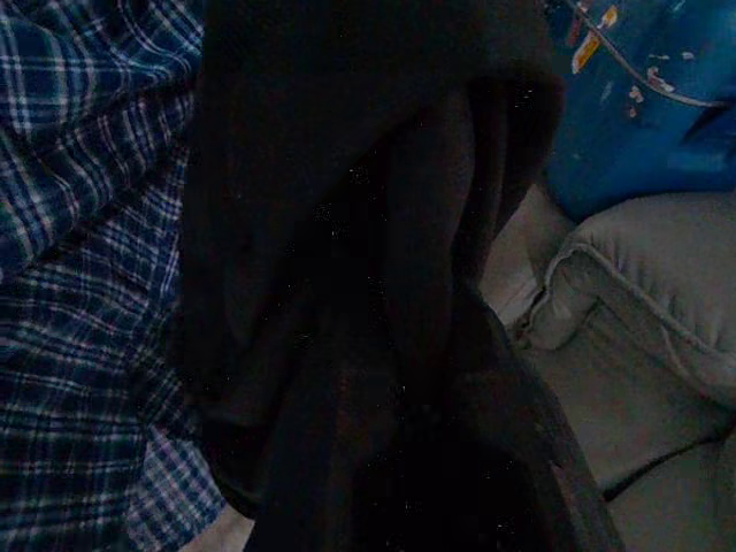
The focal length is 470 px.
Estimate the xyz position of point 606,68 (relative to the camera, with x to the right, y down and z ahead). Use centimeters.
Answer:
(23.9, -20.5, 46.9)

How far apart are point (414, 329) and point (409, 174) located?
0.070ft

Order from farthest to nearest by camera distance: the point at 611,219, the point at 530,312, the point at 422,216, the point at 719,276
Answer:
the point at 530,312
the point at 611,219
the point at 719,276
the point at 422,216

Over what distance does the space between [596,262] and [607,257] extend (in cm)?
1.2

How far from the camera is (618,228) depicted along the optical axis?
1.463 ft

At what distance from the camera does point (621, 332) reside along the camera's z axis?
44.6 centimetres

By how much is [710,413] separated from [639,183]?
9.08 inches

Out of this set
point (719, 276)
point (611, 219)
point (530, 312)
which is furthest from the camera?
point (530, 312)

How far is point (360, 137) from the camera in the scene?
0.063 metres

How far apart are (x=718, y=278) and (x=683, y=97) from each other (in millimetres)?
162

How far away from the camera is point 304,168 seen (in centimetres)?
7.0

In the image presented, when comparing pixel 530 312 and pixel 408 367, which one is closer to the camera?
pixel 408 367

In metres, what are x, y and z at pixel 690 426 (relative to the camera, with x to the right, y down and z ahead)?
(0.268, 0.129, 0.389)

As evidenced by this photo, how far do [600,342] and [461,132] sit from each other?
0.488 m

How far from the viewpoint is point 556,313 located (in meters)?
0.527

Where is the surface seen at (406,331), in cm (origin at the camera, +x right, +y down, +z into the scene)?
(0.5, 0.9, 6.6)

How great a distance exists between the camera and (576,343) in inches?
20.63

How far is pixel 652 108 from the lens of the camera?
42.3 cm

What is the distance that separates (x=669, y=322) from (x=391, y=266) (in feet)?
1.284

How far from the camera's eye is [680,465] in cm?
39.7

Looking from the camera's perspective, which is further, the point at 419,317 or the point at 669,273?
the point at 669,273

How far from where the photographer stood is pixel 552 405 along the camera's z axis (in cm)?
6.2
